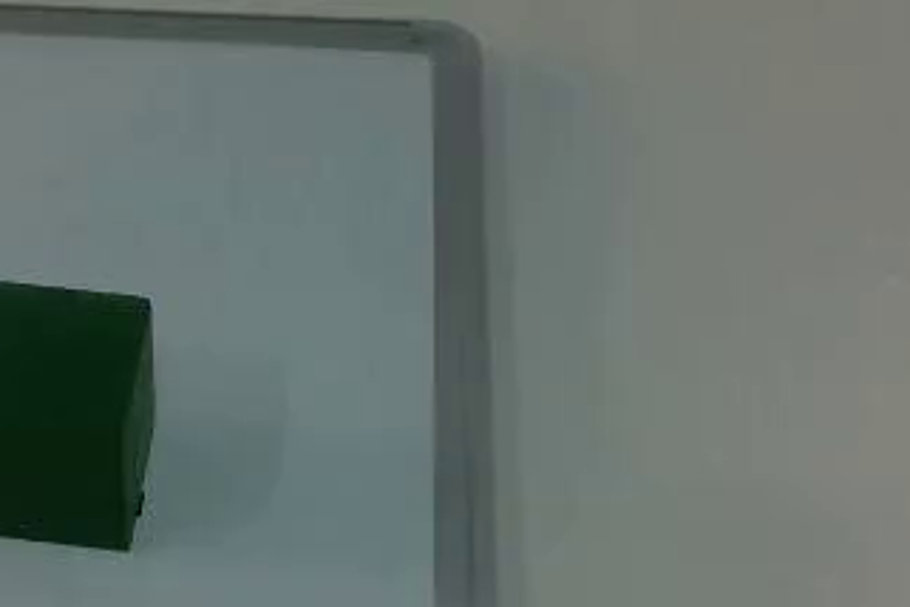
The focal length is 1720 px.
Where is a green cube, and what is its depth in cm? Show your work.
Pixel: (46, 415)
Edges: (32, 539), (58, 288)
Size in pixels = sqrt((58 - 32)^2 + (539 - 288)^2) = 252 px
Physical size ≈ 6.8 cm
Distance = focal length * physical size / size in pixels = 1720 * 6.8 / 252 = 46.4 cm
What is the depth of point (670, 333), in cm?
52.5
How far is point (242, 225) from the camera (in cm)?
55.4
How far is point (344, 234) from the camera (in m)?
0.550
